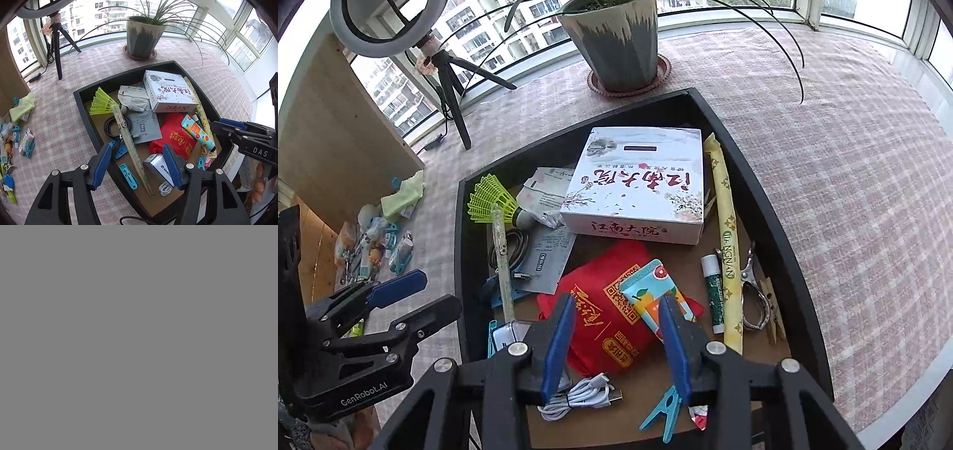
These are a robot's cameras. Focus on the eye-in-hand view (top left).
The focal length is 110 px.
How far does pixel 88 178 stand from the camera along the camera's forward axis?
0.063 metres

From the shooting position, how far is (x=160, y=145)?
0.634ft

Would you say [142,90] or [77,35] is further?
[77,35]

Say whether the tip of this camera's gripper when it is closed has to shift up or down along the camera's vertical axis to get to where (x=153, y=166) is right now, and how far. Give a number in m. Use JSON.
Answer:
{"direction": "down", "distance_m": 0.043}

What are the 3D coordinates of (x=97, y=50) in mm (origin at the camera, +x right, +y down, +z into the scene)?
(-153, -252, 327)

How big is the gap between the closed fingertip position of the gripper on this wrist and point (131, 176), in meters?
0.091

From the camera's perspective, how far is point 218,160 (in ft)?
0.711

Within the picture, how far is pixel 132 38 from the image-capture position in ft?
0.864

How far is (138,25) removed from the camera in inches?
8.37

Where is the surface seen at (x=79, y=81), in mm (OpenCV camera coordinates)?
(-166, -101, 262)

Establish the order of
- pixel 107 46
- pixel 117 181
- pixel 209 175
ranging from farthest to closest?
pixel 107 46 → pixel 117 181 → pixel 209 175

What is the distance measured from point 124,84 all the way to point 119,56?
0.480ft

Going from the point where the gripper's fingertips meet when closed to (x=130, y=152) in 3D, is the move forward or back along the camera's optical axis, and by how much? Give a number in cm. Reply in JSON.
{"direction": "forward", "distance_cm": 6.3}

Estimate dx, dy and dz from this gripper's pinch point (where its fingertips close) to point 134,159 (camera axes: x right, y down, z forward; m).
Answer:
(-0.006, 0.047, 0.061)

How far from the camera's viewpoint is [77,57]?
0.296 meters

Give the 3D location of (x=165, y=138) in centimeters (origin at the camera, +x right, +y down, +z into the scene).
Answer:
(5.4, 4.3, 20.0)

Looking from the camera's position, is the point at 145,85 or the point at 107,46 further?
the point at 107,46

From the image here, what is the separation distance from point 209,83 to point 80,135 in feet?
1.647

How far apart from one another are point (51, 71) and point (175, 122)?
16.18 inches

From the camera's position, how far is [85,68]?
284 millimetres

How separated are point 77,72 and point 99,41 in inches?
7.92

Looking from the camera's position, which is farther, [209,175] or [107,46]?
[107,46]

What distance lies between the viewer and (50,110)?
20.6cm

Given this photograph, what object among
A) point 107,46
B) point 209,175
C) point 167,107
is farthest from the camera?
point 107,46

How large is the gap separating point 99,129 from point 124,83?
5.17 inches

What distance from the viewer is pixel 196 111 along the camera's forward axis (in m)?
0.277

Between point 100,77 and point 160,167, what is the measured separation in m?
0.270
